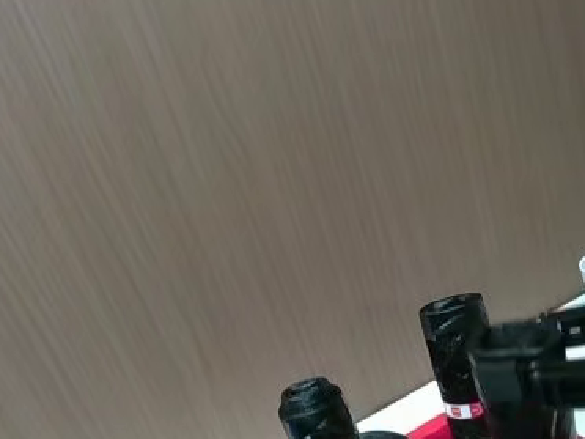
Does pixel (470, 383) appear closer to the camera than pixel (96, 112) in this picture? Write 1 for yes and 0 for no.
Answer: 1
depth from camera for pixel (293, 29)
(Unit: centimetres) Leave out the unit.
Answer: 55.5
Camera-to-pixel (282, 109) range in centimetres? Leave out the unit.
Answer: 55.9
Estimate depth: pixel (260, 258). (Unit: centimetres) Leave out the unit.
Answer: 56.5
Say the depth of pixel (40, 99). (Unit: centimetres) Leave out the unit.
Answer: 49.7
